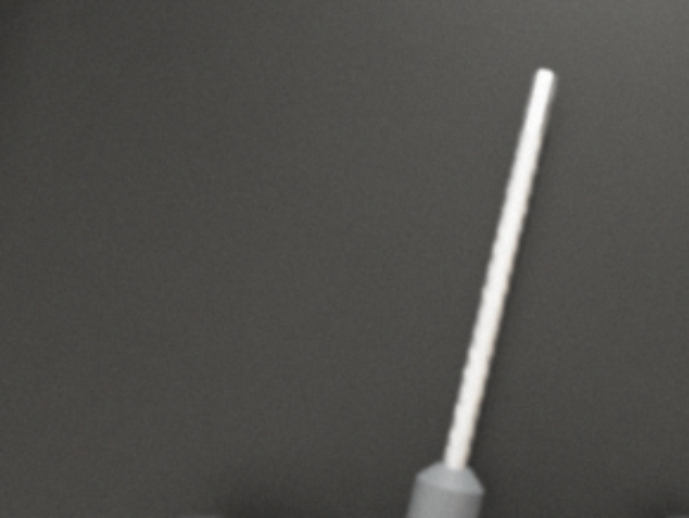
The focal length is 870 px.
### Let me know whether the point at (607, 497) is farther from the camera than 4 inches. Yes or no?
yes

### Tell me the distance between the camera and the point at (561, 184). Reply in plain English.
5.7 inches or so.

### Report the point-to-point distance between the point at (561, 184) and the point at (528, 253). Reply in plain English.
Straight line: 0.5 inches.

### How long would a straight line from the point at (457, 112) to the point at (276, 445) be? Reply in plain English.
My estimate is 2.5 inches.

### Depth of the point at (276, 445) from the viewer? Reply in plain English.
The depth is 6.0 inches.

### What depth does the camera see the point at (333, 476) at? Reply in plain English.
The camera is 5.8 inches from the point at (333, 476).

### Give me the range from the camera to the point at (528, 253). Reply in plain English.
Close to 5.7 inches.

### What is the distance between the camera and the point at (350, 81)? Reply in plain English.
Depth: 6.1 inches.

